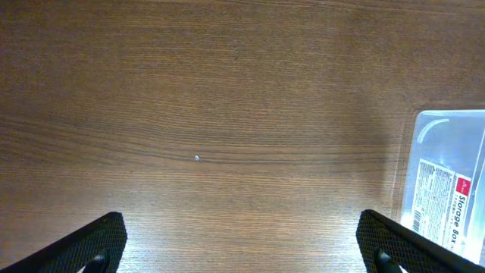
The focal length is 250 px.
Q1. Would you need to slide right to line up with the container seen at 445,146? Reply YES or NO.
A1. YES

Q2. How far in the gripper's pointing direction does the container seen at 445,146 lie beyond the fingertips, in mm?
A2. The axial distance from the jaws to the container seen at 445,146 is 171 mm.

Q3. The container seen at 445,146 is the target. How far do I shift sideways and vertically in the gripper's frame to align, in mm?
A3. The in-plane displacement from the gripper axis to the container seen at 445,146 amounts to 226 mm right and 57 mm down.

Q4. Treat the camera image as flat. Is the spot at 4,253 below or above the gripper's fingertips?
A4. In the camera image, the spot at 4,253 is below the gripper's fingertips.

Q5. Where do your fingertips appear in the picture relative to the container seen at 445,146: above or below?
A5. The fingertips appear below the container seen at 445,146 in the picture.

